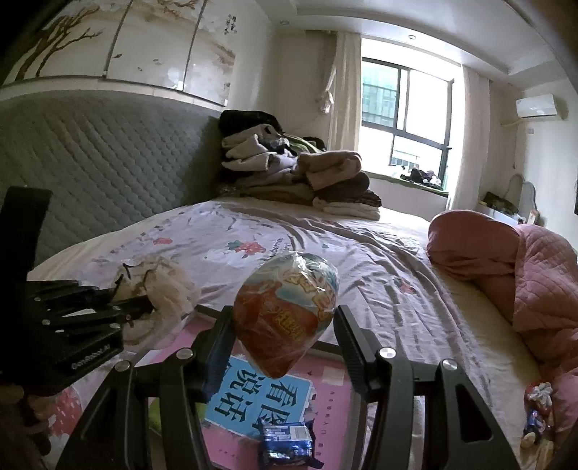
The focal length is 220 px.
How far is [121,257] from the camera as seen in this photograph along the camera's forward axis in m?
0.48

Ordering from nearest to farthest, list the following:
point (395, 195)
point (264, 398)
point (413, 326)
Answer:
point (264, 398)
point (413, 326)
point (395, 195)

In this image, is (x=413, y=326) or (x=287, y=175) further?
(x=287, y=175)

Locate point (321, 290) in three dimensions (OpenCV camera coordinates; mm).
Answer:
(17, 19, 110)

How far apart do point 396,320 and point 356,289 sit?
0.416 feet

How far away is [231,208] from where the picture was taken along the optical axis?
3.102 ft

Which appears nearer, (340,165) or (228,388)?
(228,388)

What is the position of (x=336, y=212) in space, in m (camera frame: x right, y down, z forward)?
(0.258, -0.212, 1.130)

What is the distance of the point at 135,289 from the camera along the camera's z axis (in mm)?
150

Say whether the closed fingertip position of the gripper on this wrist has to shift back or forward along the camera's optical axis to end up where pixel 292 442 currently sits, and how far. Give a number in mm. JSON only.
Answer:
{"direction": "forward", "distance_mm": 35}

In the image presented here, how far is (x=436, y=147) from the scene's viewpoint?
8.369 feet

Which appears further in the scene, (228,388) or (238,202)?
(238,202)

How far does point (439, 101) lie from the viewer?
88.00 inches

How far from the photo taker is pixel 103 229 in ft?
1.99

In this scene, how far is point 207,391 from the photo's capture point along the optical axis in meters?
0.07

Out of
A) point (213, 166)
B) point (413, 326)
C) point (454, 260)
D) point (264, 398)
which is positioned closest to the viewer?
point (264, 398)

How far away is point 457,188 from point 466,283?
89.25 inches

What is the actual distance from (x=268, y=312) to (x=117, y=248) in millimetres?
651

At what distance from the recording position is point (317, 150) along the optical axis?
1833 millimetres

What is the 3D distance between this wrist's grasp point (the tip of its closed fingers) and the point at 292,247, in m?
0.54

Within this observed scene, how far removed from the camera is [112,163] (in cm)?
59.5

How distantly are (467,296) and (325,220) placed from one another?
2.114ft

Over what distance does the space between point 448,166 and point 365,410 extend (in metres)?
3.63

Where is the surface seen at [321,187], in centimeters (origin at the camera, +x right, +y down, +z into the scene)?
(18.3, -34.6, 112.3)

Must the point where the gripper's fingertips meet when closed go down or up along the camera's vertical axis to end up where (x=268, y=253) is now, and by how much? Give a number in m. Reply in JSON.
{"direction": "up", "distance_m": 0.034}

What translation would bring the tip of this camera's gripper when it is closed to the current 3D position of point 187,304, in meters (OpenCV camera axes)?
(-0.084, 0.006, 0.038)

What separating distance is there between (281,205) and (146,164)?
71.0 cm
